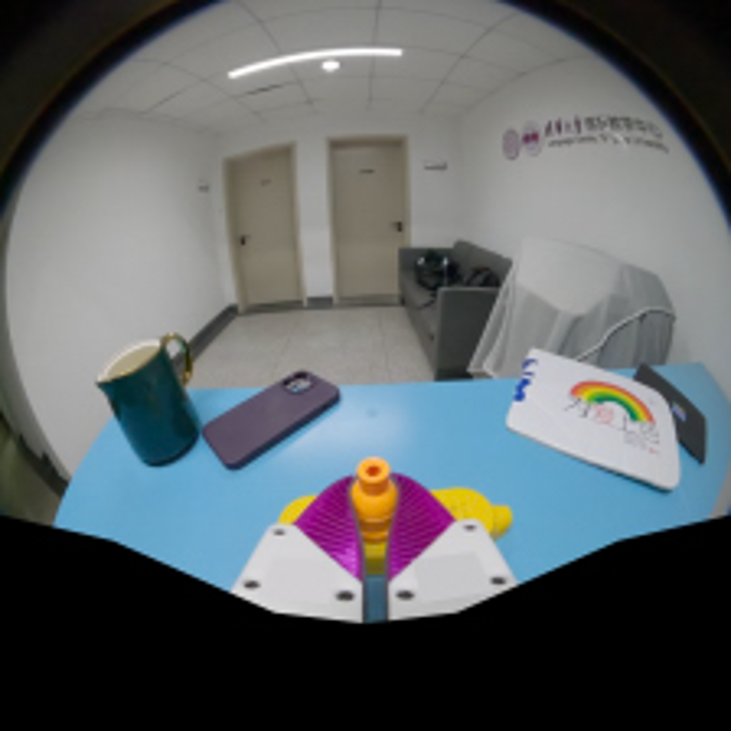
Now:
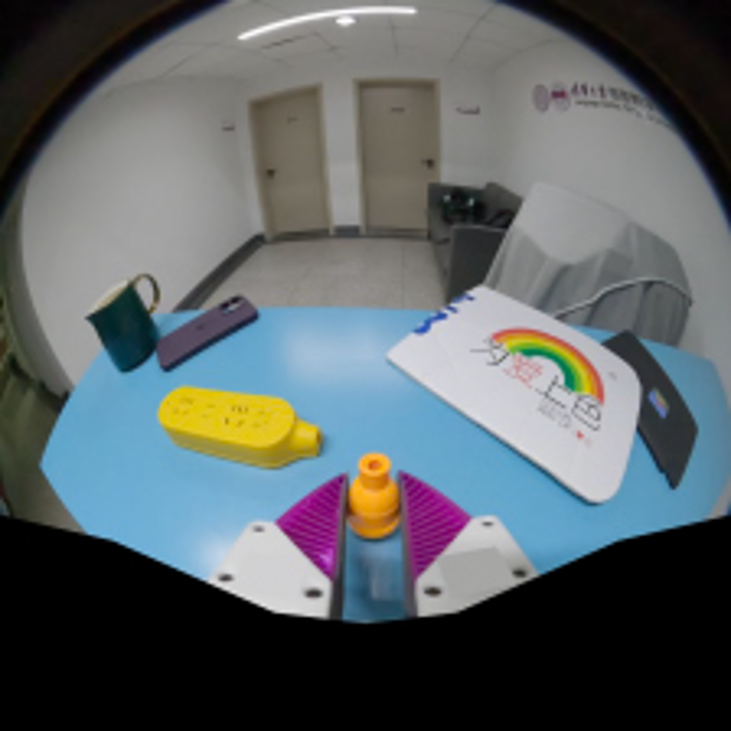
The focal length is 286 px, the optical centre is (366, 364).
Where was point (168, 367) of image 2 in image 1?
[235, 464]
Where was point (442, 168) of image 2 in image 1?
[411, 230]
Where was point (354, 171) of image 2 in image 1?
[326, 238]
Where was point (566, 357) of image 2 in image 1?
[622, 397]
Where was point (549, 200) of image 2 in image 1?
[545, 255]
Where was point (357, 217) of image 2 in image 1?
[330, 286]
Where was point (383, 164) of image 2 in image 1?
[354, 231]
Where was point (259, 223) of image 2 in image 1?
[232, 294]
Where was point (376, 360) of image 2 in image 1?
[498, 432]
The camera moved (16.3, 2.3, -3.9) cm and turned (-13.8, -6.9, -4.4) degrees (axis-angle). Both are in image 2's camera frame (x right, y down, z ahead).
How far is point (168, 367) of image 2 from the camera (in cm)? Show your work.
Same point in image 1: (235, 464)
Lens distortion: too large to triangulate
Estimated depth ~ 31.1 cm
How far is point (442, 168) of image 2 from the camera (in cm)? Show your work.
Same point in image 1: (411, 230)
Lens distortion: too large to triangulate
Estimated depth ~ 258.9 cm
